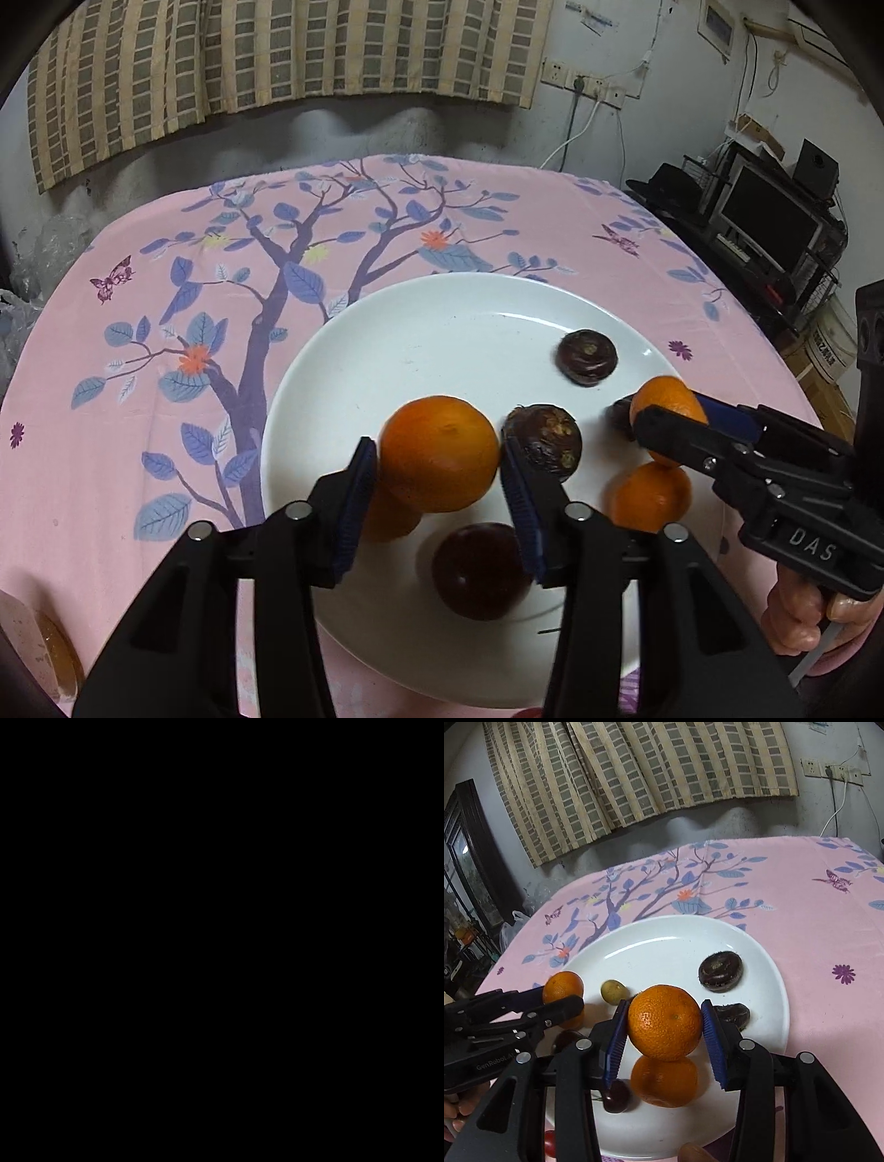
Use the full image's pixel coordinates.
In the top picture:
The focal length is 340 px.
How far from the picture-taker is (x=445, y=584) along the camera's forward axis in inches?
4.19

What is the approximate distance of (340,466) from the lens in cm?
15.9

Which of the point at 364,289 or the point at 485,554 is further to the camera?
the point at 364,289

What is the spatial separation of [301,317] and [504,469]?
0.589 ft

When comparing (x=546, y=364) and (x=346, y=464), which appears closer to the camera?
(x=346, y=464)

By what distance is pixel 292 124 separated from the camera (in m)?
0.64

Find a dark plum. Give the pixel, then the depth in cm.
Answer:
(481, 571), 10.4 cm

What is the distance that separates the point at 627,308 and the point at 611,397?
125 millimetres

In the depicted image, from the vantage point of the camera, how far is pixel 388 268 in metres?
0.27

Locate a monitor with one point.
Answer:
[768, 216]

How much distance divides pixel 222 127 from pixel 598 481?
99.8cm

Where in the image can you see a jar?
(39, 646)

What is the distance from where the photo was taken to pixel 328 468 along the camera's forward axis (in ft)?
0.51

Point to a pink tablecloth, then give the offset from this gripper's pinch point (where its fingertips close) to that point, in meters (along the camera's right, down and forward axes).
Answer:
[166,310], offset (-0.224, -0.079, 0.082)

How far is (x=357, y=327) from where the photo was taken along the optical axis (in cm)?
19.7

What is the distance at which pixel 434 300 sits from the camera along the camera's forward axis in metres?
0.23

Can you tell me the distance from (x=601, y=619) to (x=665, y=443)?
92 millimetres

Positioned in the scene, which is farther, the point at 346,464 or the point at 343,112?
the point at 343,112

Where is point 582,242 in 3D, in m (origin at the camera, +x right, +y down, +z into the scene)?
(0.171, -0.143, 0.360)

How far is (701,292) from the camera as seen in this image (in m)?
0.32

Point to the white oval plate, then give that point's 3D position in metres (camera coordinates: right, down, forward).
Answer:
(442, 327), at (0.003, -0.024, 0.224)

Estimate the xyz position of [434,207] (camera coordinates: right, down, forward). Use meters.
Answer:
(-0.003, -0.172, 0.347)
